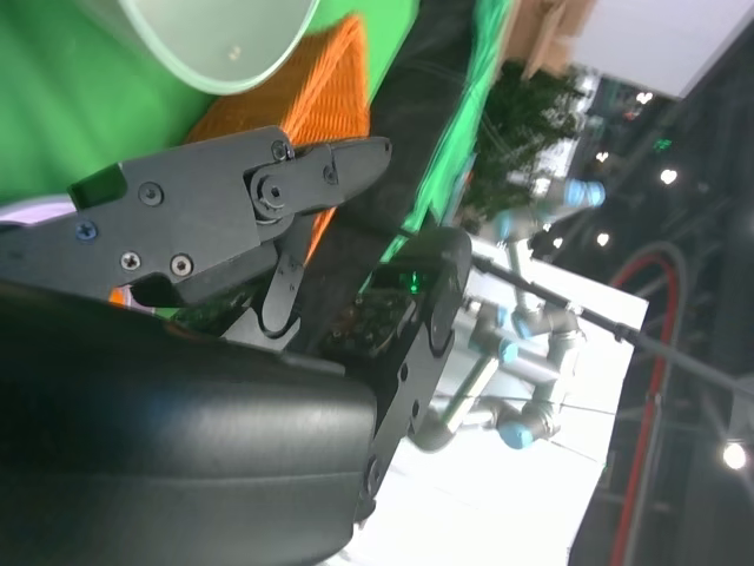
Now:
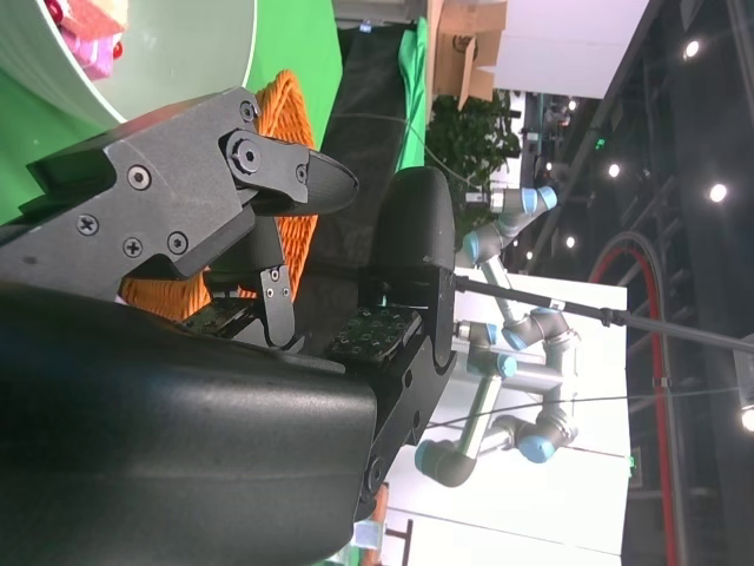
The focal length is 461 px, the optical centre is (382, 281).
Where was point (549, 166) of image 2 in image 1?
[605, 156]
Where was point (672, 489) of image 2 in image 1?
[635, 499]
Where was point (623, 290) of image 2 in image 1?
[644, 304]
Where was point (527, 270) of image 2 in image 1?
[551, 256]
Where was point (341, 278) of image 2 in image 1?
[364, 232]
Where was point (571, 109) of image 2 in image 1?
[644, 101]
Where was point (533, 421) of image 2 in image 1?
[519, 408]
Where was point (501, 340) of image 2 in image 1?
[508, 324]
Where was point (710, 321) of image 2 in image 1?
[723, 351]
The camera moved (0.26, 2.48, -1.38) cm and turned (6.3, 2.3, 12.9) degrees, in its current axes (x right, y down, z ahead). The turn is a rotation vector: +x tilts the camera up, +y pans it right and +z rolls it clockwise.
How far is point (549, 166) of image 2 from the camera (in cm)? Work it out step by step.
In image 1: (605, 156)
Lens distortion: small
With the camera's turn undone = (605, 156) rotated by (-6.3, -2.3, -12.9) degrees = (551, 168)
Parallax in x = 551 − 549 = 2 px, too small to triangulate
Estimated depth ≈ 560.3 cm
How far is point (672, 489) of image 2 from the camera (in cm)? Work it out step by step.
In image 1: (635, 499)
Lens distortion: small
With the camera's turn undone = (635, 499) rotated by (-6.3, -2.3, -12.9) degrees = (673, 495)
Parallax in y = 495 − 489 = 6 px, too small to triangulate
Estimated depth ≈ 393.9 cm
